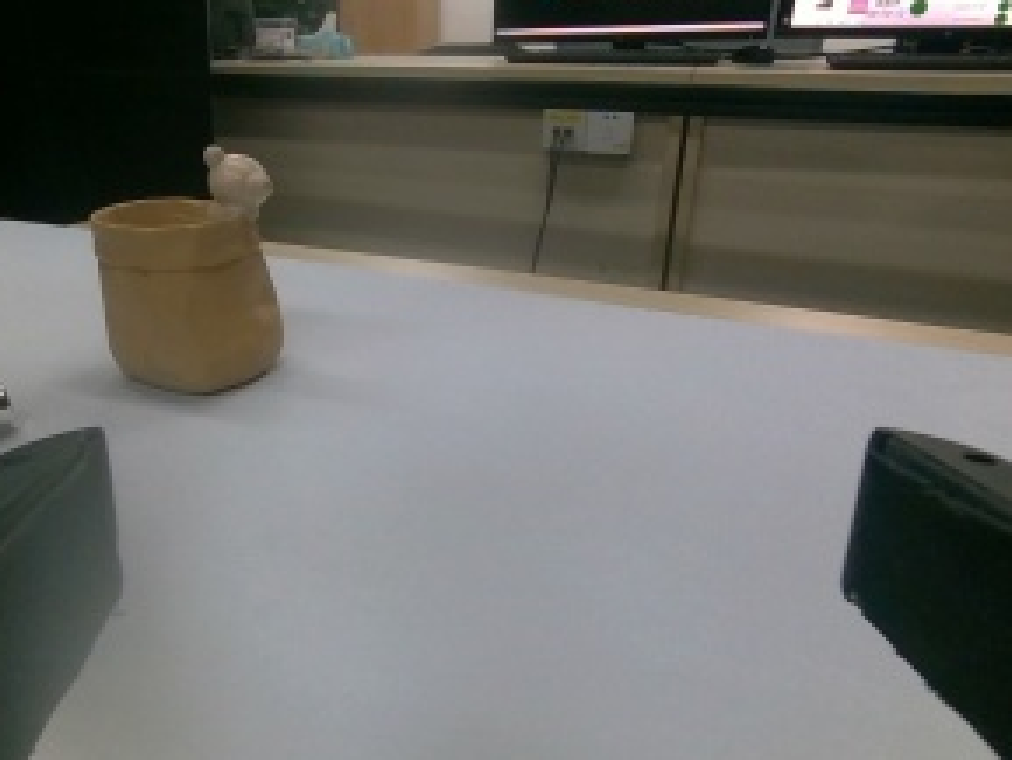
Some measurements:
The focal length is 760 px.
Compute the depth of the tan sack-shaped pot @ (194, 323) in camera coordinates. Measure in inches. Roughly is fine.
13 in

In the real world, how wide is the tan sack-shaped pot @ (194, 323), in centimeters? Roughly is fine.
8 cm

